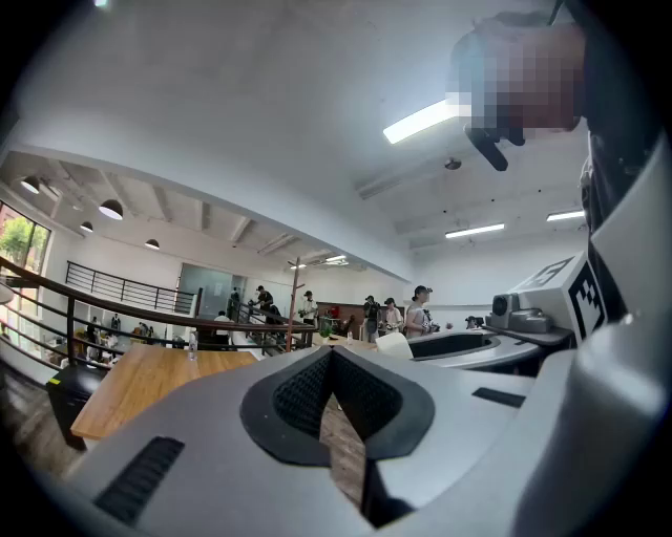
- pixel (415, 177) camera distance (m): 2.09
- pixel (256, 266) camera distance (m): 6.73
- pixel (224, 196) camera distance (m): 1.29
- pixel (308, 274) camera distance (m): 7.27
- pixel (393, 276) camera distance (m): 3.65
- pixel (438, 215) camera distance (m): 3.15
- pixel (440, 233) depth from viewpoint (m): 3.75
